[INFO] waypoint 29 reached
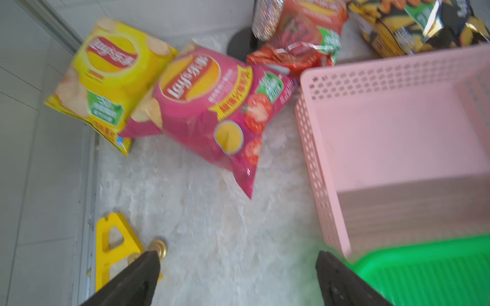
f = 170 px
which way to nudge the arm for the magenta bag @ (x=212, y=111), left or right left
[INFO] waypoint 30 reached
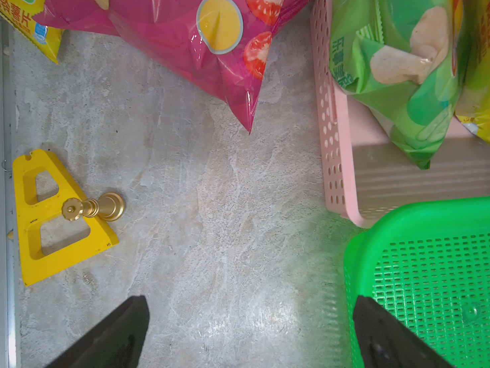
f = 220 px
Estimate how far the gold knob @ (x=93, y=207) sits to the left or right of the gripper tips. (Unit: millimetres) left 151
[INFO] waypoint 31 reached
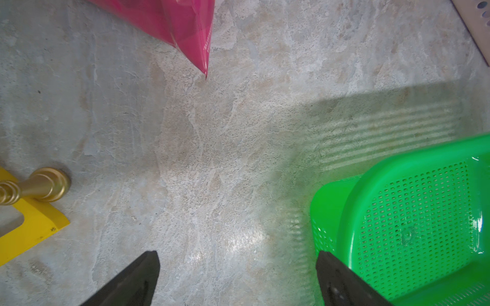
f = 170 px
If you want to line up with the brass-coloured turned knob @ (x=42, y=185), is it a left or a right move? left
